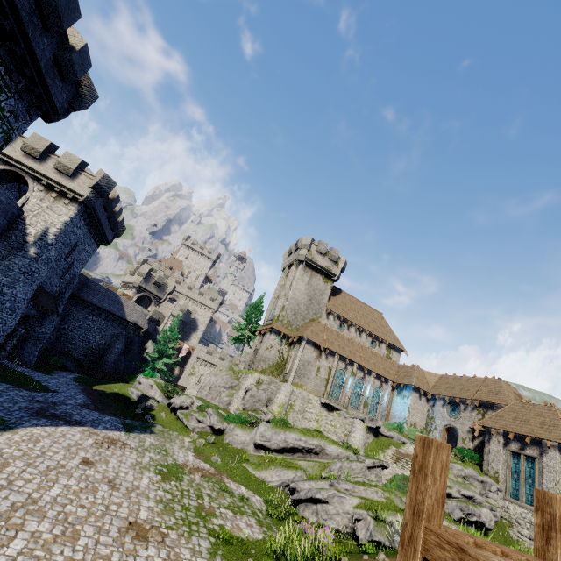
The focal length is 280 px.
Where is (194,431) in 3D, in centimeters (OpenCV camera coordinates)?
(-691, 1210, 2244)

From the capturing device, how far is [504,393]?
1161 inches

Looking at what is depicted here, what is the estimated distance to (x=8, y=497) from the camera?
7.46 metres

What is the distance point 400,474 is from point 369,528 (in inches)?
467

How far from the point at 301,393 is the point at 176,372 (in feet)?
133

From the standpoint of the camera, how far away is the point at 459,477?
22391 mm

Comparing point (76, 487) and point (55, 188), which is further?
point (55, 188)

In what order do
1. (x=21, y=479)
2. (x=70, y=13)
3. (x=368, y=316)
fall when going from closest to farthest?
(x=21, y=479)
(x=70, y=13)
(x=368, y=316)

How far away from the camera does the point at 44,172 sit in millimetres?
22891

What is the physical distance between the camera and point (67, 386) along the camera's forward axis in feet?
80.6

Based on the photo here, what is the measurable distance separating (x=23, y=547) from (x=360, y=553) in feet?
37.8

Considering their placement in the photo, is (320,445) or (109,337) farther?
(109,337)

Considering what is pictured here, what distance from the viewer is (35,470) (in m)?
9.22

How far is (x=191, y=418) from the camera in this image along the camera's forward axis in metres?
23.4

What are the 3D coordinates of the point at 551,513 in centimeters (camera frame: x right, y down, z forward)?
(462, 396, 477)

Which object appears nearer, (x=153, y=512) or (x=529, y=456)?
(x=153, y=512)

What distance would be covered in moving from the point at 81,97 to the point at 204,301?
5525cm

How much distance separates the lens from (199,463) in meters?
16.9

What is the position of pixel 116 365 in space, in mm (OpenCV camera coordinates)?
(-22522, 11591, 38438)

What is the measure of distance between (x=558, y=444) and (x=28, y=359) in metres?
45.9

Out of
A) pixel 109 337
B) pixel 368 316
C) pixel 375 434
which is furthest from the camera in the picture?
pixel 368 316

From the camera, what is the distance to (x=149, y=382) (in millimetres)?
28875

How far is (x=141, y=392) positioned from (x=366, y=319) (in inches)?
1255
